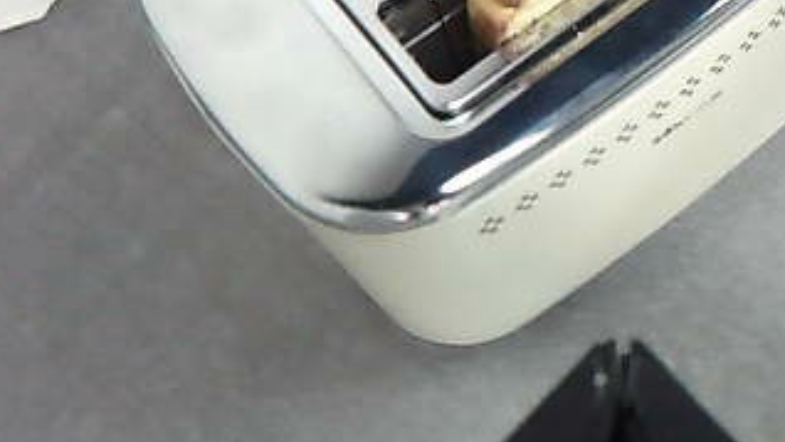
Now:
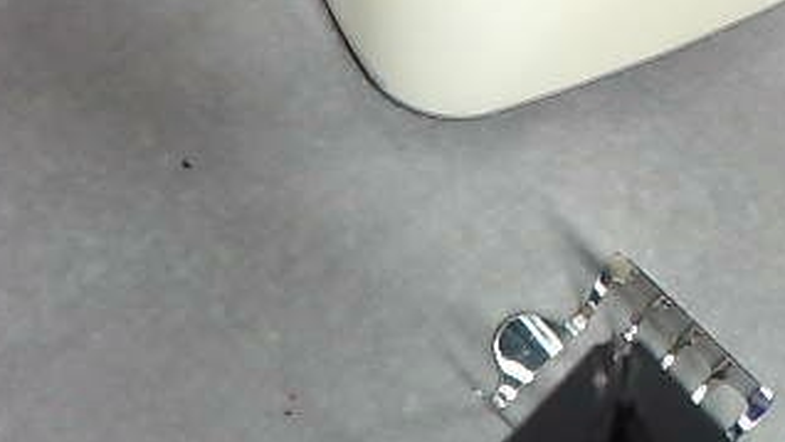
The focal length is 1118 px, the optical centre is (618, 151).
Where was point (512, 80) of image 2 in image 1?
[529, 301]
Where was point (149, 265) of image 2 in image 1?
out of view
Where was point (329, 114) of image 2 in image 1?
[364, 360]
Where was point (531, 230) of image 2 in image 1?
hidden
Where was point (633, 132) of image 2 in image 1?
[668, 296]
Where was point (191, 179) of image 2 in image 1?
out of view
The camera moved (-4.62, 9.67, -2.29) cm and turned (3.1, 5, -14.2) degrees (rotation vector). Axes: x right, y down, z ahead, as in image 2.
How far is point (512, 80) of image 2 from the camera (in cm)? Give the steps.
Same point in image 1: (529, 301)
Lens distortion: small
Corrected for the turn = (529, 301) rotated by (-3.1, -5, 14.2) degrees = (387, 325)
Shift in y = 325 - 80 = 245 px
Pixels from centre = 325 - 151 = 174 px
Depth = (focal length × move down - pixels from centre × move ahead) / shift = (1118 × 9.67 - 174 × (-2.29)) / 245 = (10811.06 - (-398.46)) / 245 = 11209.52 / 245 = 45.8 cm
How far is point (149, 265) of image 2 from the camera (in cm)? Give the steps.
Same point in image 1: out of view, so can't triangulate
Depth ≈ 45.0 cm
